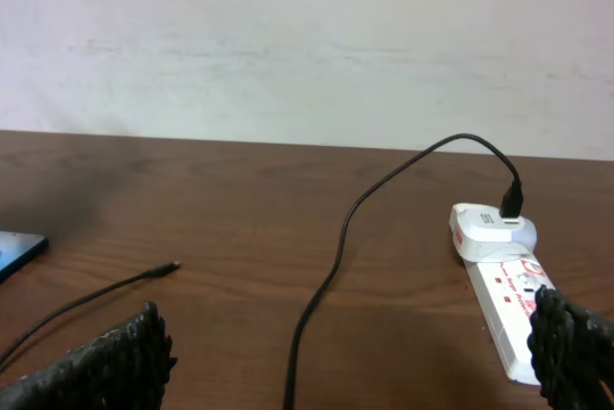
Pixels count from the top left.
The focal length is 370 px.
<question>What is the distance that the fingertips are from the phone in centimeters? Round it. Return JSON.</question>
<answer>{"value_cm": 42}</answer>
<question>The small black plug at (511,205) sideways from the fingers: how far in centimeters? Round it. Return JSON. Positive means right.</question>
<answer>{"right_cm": 15}</answer>
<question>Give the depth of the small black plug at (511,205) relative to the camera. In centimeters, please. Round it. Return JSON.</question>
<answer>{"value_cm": 34}</answer>
